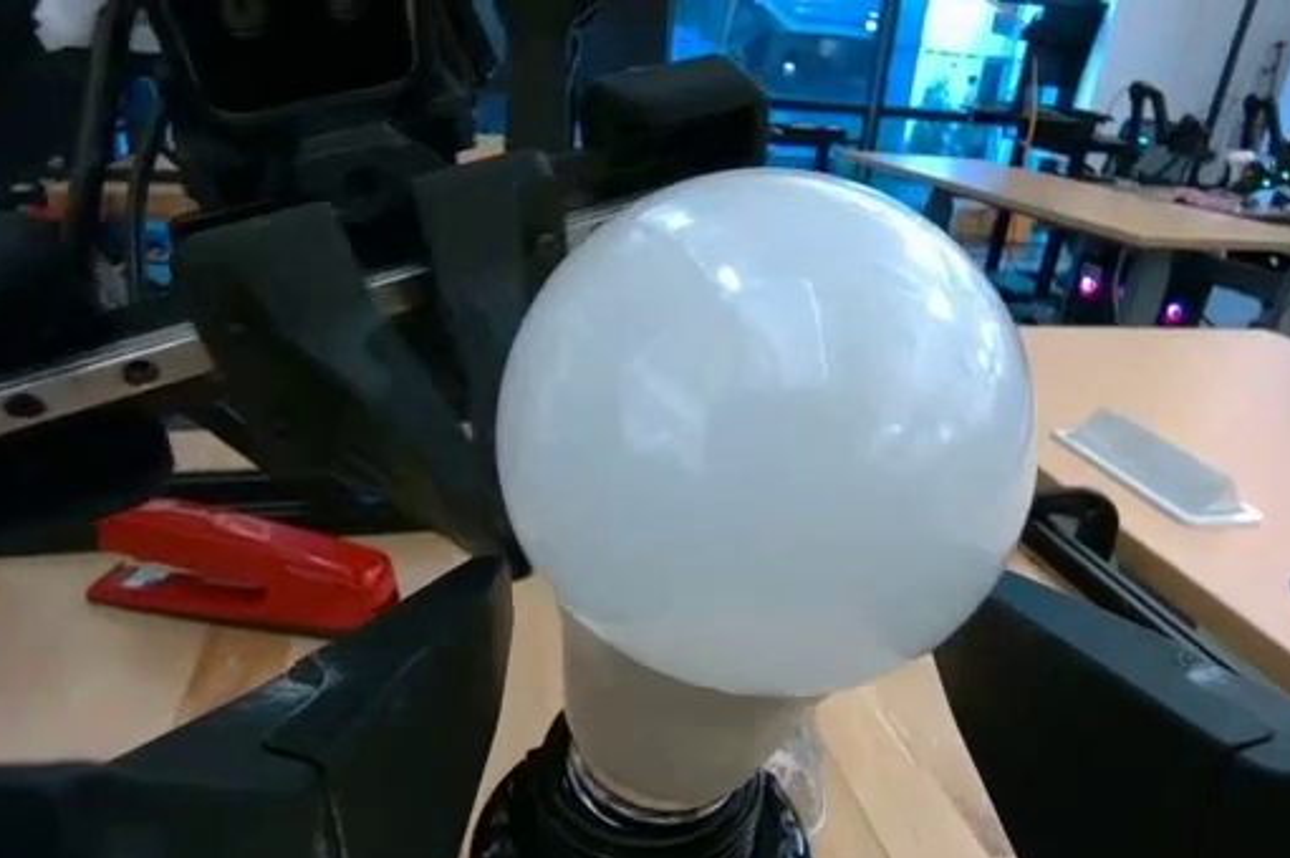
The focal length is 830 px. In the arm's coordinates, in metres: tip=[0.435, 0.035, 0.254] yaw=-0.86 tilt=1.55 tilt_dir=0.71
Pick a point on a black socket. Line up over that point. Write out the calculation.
Black socket: pixel (637, 834)
Where the gripper would land: (751, 585)
Offset right in the picture: about -0.014 m
Offset up in the picture: about -0.009 m
Picture right, in the arm's axes = (cos(yaw), sin(yaw)) = (cos(-0.86), sin(-0.86)) = (0.652, -0.758)
Picture up, in the arm's axes = (-sin(yaw), cos(yaw)) = (0.758, 0.652)
Move = offset right * picture right + offset up * picture up = -0.014 * (0.652, -0.758) + (-0.009) * (0.758, 0.652) = (-0.016, 0.005) m
Target = tip + move = (0.435, 0.035) + (-0.016, 0.005) = (0.419, 0.040) m
Distance to move = sqrt((-0.016)^2 + 0.005^2) = 0.017 m
Lined up before the move (within 0.02 m)? 0.017 < 0.02, so yes
